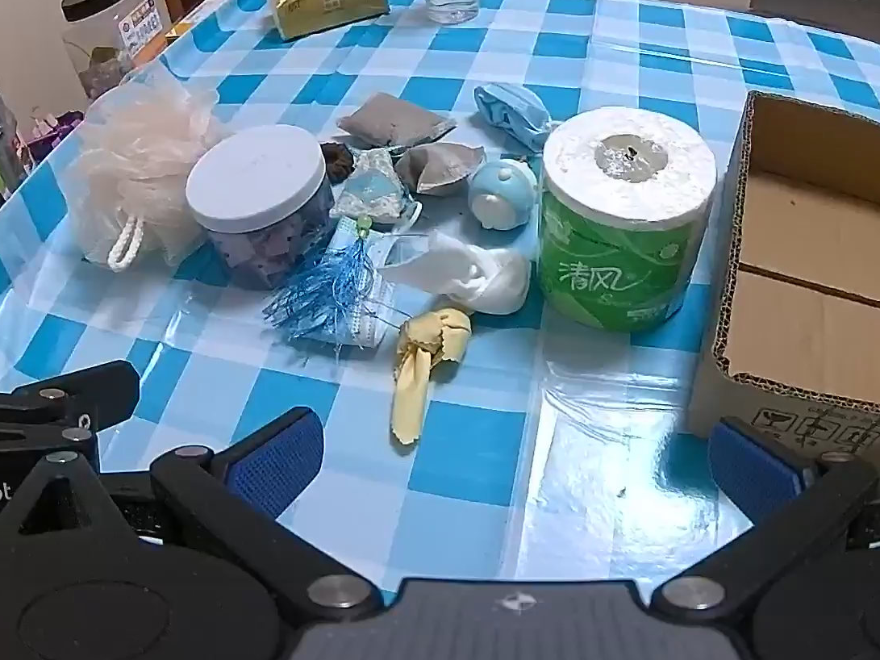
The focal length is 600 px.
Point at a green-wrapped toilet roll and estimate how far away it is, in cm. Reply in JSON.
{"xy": [623, 222], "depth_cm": 28.8}
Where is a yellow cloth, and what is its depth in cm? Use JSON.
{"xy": [425, 355], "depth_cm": 32.9}
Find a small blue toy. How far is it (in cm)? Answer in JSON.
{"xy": [503, 198], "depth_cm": 38.5}
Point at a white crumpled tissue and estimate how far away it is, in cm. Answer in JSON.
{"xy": [481, 274], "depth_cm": 34.9}
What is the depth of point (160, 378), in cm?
33.3
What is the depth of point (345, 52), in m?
0.59
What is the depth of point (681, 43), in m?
0.60
